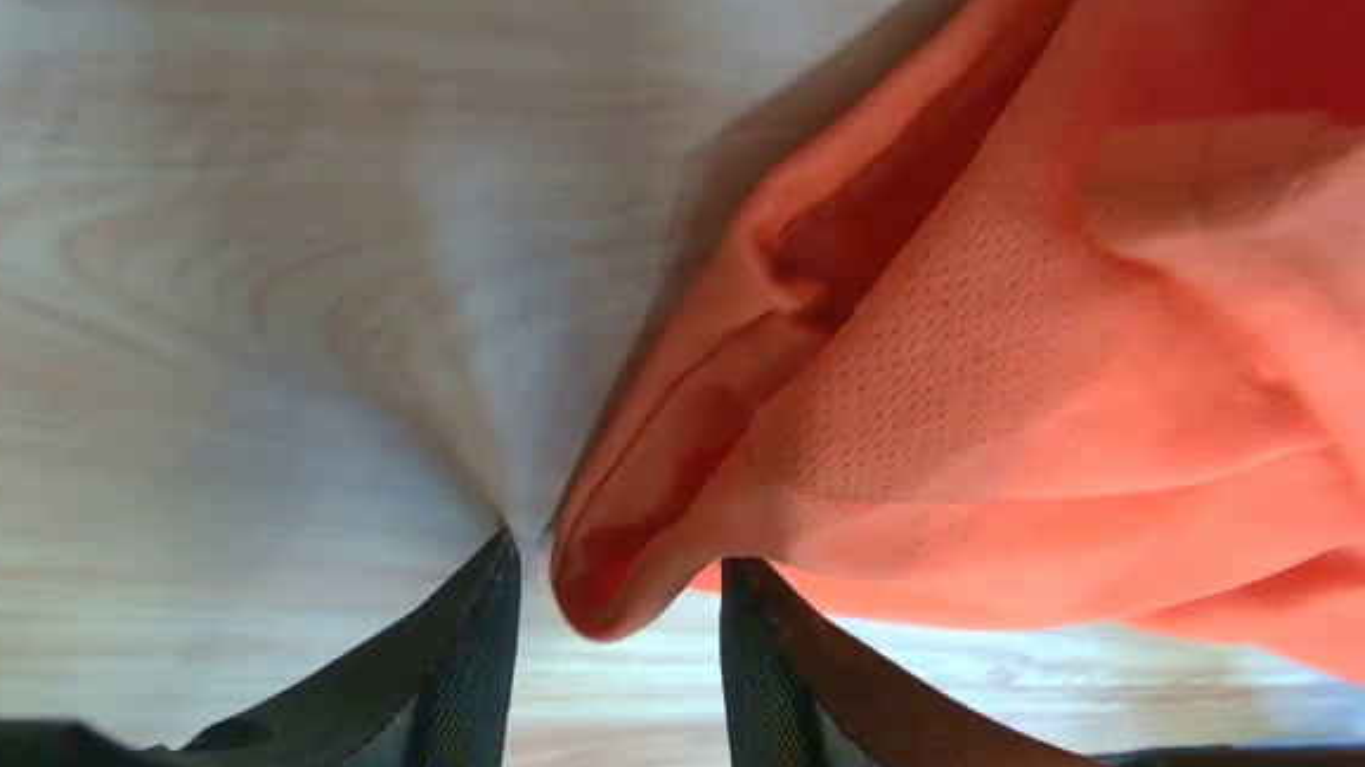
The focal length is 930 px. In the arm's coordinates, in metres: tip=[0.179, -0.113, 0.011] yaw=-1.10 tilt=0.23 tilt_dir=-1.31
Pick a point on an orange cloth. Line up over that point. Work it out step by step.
Orange cloth: pixel (1016, 363)
Spot straight below the gripper: (617, 562)
Offset right in the image ≈ 0.044 m
Offset up in the image ≈ 0.053 m
Image right, in the arm's axes = (cos(yaw), sin(yaw)) = (cos(-1.10), sin(-1.10)) = (0.454, -0.891)
Image up, in the arm's axes = (-sin(yaw), cos(yaw)) = (0.891, 0.454)
Move = offset right × image right + offset up × image up = 0.044 × (0.454, -0.891) + 0.053 × (0.891, 0.454) = (0.067, -0.015) m
Target = tip + move = (0.179, -0.113) + (0.067, -0.015) = (0.246, -0.128) m
Length of the move = √(0.067² + (-0.015)²) = 0.069 m
Lined up before the move (within 0.02 m)? 0.069 ≥ 0.02, so no
